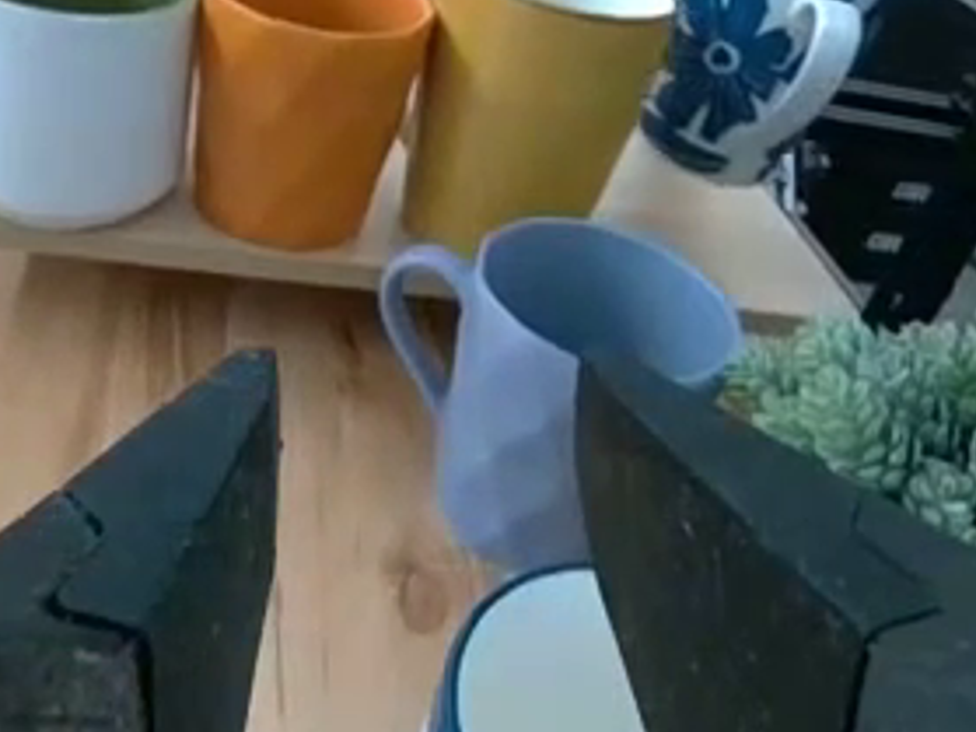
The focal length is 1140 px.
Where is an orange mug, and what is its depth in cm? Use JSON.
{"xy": [274, 85], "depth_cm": 40.7}
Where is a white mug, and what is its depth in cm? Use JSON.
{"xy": [57, 54], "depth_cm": 38.9}
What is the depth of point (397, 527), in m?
0.399
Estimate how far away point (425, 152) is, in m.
0.457
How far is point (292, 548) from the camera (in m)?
0.380
